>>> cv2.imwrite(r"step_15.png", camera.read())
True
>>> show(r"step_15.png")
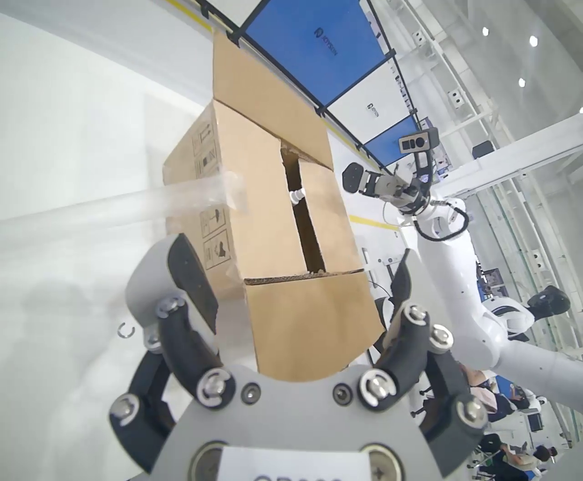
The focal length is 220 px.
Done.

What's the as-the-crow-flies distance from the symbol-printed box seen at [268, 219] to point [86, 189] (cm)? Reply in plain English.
Somewhere around 24.3 centimeters.
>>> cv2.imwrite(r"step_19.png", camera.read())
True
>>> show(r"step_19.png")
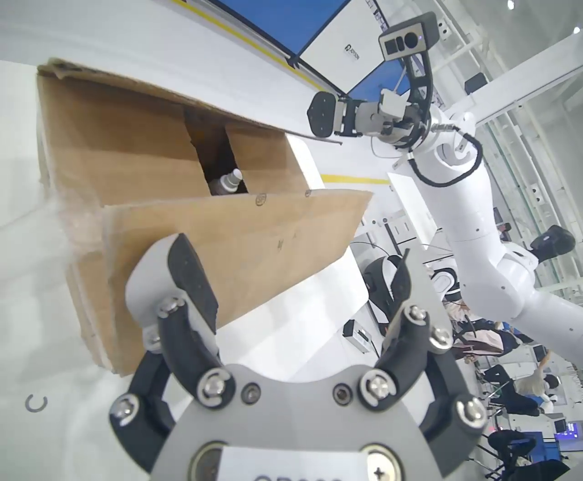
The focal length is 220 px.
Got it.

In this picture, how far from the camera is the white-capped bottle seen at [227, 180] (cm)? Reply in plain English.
About 28.2 centimeters from the camera.
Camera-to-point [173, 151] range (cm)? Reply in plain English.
Around 20.4 centimeters.
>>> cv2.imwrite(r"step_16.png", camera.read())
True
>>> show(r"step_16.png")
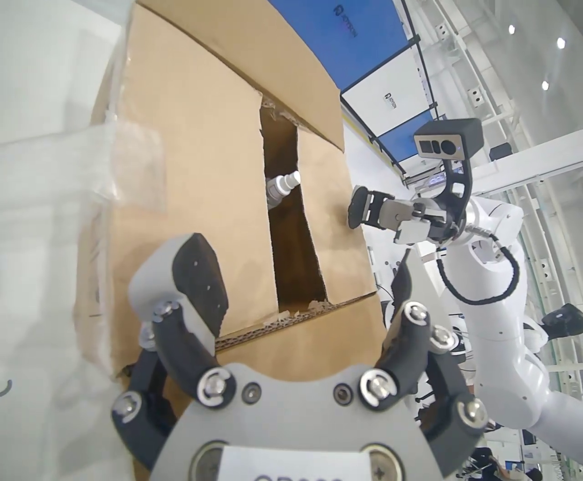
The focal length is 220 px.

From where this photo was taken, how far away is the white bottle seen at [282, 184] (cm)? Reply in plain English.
I'd estimate 26.1 centimeters.
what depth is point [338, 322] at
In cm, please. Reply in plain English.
Approximately 22.8 centimeters.
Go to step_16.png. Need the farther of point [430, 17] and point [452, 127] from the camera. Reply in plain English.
The more distant is point [430, 17].
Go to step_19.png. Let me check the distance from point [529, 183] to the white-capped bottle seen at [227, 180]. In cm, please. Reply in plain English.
About 756.2 centimeters, straight-line.
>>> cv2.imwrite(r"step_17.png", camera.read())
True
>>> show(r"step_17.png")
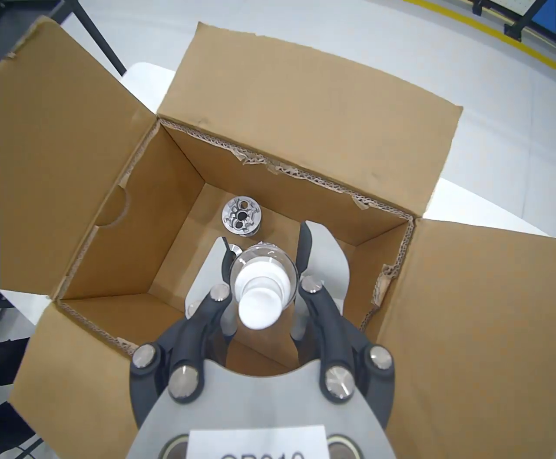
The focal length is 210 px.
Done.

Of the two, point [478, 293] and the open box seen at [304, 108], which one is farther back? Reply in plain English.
The farther one is the open box seen at [304, 108].
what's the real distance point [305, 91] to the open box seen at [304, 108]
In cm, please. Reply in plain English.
It's about 2.0 centimeters.
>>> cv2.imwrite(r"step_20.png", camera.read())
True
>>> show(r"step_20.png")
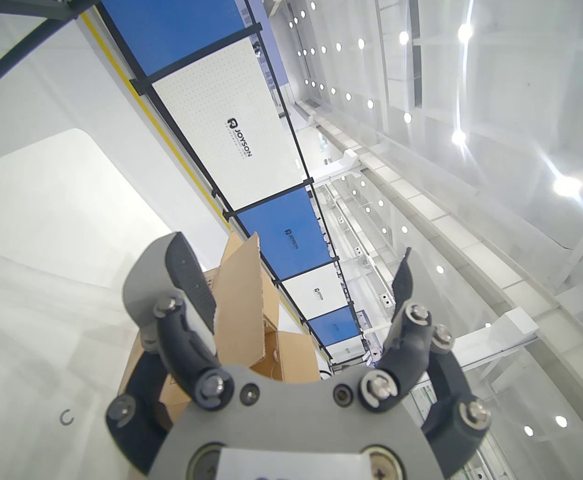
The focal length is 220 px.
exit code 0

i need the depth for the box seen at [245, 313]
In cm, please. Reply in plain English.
Its depth is about 30.7 centimeters.
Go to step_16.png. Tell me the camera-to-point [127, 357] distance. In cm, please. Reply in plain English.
Somewhere near 9.2 centimeters.
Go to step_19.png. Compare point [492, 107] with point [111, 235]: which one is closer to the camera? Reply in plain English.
I'd say point [111, 235].
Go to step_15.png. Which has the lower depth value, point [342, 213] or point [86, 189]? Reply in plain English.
That's point [86, 189].
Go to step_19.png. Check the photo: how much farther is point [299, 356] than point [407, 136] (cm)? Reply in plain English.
Point [299, 356] is farther by 13.6 centimeters.
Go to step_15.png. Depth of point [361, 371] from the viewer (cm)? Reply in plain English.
6.5 centimeters from the camera.
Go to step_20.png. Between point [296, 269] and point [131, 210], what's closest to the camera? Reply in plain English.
Should be point [131, 210].
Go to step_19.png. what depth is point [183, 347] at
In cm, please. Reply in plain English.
It's 7.0 centimeters away.
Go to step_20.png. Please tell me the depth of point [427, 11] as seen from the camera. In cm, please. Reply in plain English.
Maybe 378.8 centimeters.
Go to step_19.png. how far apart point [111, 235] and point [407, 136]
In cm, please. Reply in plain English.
approx 34.9 centimeters
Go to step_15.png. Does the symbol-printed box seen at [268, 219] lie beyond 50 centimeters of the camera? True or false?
false
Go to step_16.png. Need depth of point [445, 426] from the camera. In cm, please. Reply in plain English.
Close to 5.8 centimeters.
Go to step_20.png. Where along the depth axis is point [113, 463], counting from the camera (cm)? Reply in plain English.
27.8 centimeters from the camera.
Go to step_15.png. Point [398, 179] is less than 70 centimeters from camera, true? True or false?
true
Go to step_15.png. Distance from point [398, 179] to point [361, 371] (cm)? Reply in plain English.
About 40.6 centimeters, straight-line.
